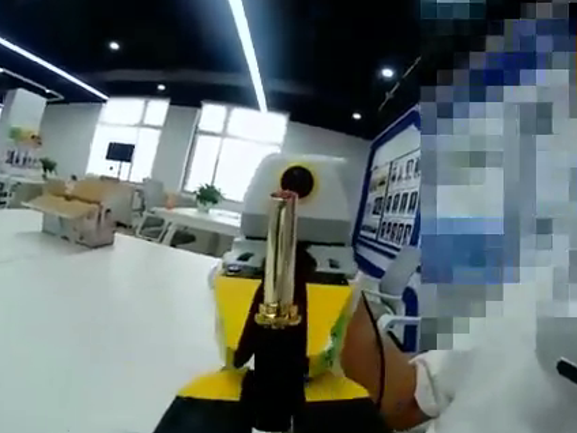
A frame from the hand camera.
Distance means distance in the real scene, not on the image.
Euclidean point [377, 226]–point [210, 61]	3.30m
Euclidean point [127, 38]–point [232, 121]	2.36m
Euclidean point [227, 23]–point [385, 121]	2.85m
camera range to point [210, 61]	3.64m
